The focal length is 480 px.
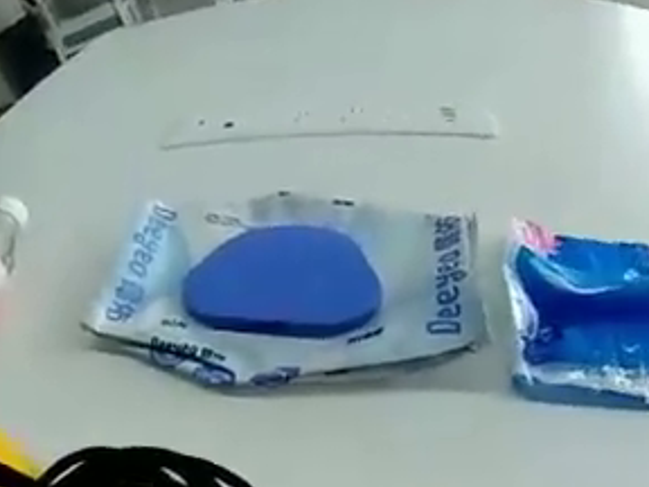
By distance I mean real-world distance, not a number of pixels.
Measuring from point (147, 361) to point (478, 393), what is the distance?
0.172 meters

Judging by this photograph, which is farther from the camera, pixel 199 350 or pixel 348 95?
pixel 348 95

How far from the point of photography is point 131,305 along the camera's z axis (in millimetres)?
257

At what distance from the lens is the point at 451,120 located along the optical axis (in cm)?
38.4

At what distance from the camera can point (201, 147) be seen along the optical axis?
0.410 meters

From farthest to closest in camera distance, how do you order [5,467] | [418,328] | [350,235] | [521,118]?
[521,118]
[350,235]
[418,328]
[5,467]

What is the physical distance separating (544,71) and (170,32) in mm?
638

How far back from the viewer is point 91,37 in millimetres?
2409

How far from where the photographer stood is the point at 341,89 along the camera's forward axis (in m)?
0.454

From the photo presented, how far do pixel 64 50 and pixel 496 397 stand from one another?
2.983m

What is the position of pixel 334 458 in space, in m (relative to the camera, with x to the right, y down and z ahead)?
(0.007, 0.090, 0.188)

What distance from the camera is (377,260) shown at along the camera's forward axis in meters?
0.261

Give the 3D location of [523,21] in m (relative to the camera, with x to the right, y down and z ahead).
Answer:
(0.305, -0.329, 0.597)

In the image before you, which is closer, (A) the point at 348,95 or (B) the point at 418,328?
(B) the point at 418,328

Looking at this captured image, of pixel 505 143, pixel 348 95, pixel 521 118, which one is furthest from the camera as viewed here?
pixel 348 95

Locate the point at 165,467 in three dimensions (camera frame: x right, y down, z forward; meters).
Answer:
(-0.051, 0.075, 0.139)

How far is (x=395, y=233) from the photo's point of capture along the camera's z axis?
10.83 inches

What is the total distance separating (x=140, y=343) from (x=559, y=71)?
49.8 cm

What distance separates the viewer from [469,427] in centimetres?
19.2

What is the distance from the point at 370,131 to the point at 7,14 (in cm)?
354.2

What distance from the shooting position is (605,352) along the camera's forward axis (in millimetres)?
201

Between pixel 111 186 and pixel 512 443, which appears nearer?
pixel 512 443

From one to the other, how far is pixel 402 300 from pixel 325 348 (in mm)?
45
